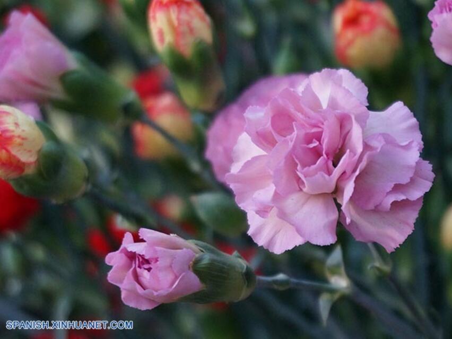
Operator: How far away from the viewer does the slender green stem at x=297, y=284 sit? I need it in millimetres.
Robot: Around 261 millimetres
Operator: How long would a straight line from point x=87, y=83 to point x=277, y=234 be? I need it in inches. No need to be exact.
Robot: Around 4 inches
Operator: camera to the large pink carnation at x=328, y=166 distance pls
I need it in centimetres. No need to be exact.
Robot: Around 24 centimetres
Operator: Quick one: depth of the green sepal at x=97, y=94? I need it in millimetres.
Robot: Around 314 millimetres
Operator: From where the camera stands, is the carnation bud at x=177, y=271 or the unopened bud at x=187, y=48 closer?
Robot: The carnation bud
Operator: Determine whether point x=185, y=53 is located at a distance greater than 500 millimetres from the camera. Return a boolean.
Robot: False
